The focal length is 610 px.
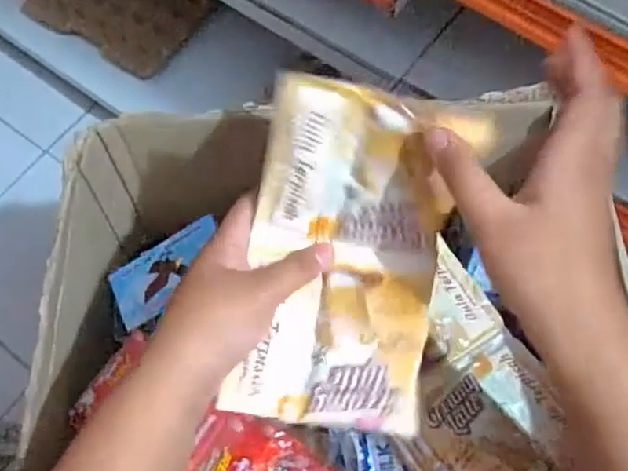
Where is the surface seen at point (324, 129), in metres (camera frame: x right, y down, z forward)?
(0.006, -0.057, 0.327)

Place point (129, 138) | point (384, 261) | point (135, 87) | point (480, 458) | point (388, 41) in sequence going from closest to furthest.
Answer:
point (384, 261) → point (480, 458) → point (129, 138) → point (388, 41) → point (135, 87)

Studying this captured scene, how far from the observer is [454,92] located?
0.66 metres

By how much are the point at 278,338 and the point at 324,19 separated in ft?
1.59

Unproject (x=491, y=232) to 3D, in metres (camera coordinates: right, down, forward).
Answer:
(0.087, -0.001, 0.300)

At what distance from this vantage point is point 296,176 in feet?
1.12

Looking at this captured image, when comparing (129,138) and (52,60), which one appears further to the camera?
(52,60)

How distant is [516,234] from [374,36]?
0.46 meters

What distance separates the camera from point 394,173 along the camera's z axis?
341mm

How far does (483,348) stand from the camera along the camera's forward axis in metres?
0.47

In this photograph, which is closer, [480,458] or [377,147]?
[377,147]

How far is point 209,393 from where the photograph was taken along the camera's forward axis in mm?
329

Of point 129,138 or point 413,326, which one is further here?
point 129,138

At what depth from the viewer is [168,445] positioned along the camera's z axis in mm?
311

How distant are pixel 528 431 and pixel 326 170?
243 millimetres

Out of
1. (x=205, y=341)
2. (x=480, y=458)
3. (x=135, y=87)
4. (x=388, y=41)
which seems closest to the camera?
(x=205, y=341)

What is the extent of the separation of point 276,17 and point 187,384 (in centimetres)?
54.6

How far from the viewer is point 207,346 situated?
12.83 inches

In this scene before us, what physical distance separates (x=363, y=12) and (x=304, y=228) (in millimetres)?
418

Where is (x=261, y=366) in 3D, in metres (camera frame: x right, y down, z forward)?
(-0.030, 0.075, 0.347)

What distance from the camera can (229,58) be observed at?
1.03 meters

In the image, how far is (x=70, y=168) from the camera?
44.7 cm

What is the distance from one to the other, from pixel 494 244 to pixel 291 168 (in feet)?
0.38
